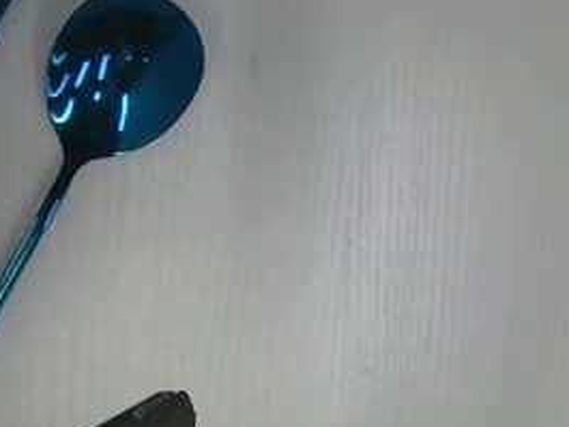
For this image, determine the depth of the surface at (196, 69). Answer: 25.0 cm
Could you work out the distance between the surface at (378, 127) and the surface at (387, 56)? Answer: 2.3 cm
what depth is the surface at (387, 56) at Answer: 28.2 cm
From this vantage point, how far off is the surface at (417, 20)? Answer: 28.2 cm
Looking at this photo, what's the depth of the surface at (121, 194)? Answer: 27.0 cm
